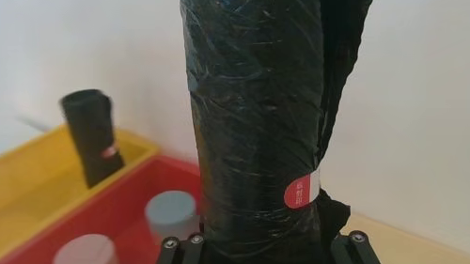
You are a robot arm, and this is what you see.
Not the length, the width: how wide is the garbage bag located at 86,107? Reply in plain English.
2 inches, roughly.

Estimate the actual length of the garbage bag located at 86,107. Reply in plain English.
I'd say 4 inches.

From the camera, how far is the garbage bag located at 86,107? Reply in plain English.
16 inches from the camera.

